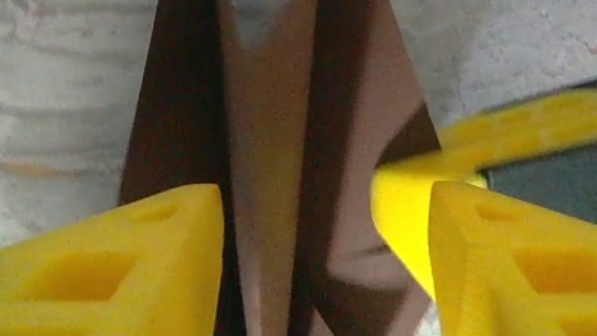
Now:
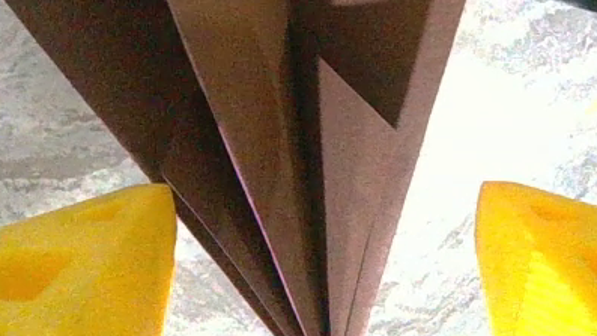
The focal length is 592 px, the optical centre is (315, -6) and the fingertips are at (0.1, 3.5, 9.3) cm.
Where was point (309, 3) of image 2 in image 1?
[311, 265]
